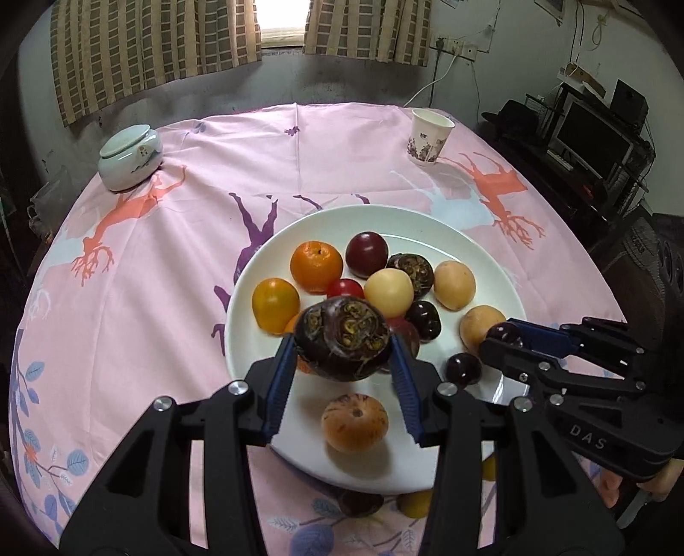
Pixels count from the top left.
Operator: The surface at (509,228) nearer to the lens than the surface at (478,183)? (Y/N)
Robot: Y
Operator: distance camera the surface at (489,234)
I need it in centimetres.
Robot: 29.9 centimetres
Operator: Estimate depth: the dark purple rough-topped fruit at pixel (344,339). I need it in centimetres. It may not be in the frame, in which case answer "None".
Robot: 10.6 centimetres
